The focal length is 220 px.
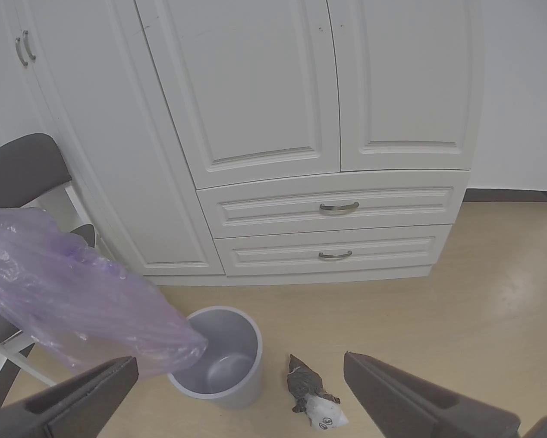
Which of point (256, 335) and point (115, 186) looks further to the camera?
point (115, 186)

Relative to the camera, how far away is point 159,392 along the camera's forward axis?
0.512 meters

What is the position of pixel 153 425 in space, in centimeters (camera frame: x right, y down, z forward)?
(-33.0, 60.0, 42.3)

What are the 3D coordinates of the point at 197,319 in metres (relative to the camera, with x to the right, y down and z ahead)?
(-0.187, 0.251, 0.504)

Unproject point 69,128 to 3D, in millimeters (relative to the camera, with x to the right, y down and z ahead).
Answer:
(-602, -303, 489)

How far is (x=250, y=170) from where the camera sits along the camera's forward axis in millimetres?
586

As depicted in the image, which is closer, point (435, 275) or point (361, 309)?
point (361, 309)

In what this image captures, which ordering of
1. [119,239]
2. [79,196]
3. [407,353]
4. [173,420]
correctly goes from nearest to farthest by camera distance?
[173,420] < [407,353] < [79,196] < [119,239]

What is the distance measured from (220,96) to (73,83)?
43.3cm

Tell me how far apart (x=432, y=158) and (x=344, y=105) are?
279mm

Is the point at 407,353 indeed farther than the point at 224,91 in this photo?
Yes

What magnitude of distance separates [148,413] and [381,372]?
0.768m

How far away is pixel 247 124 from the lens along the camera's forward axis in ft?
1.712

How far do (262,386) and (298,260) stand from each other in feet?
1.369

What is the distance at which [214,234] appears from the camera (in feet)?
2.338

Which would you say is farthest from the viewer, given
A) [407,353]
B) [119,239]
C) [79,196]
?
[119,239]

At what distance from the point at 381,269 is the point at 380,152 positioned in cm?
43.2

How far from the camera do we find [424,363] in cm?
53.3

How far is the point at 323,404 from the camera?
1.409 ft

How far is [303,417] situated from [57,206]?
1145 mm

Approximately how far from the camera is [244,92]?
0.479 m

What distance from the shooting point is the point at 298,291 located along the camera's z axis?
2.705 feet

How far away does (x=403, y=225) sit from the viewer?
658 millimetres
